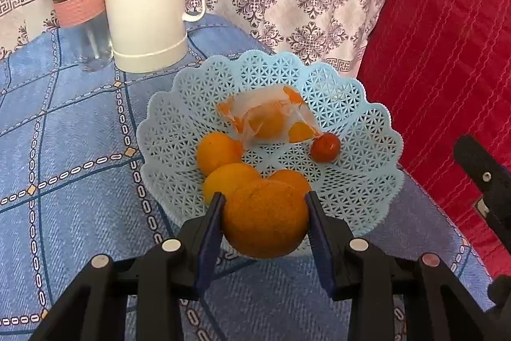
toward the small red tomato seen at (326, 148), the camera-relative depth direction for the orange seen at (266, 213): farther
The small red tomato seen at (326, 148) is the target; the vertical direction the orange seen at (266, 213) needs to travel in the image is up.
